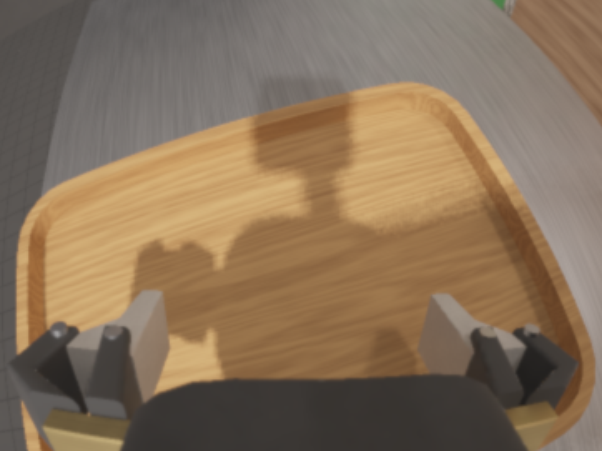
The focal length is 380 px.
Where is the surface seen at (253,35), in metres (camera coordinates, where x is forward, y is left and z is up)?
(0.215, 0.028, 0.119)

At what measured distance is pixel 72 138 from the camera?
185 mm

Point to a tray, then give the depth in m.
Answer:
(295, 255), 0.142 m

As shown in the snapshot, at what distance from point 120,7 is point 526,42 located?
315 millimetres

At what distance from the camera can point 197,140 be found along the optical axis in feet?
0.513

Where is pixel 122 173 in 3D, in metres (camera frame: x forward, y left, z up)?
(0.154, 0.079, 0.024)

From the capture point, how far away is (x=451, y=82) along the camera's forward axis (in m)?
0.188

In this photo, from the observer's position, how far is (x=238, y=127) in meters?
0.158

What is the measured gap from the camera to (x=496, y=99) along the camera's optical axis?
0.182 metres

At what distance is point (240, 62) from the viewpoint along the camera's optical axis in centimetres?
20.2

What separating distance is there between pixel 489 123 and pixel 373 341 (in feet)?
0.417

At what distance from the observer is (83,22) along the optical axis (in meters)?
0.258

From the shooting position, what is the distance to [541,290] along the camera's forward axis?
0.127 metres
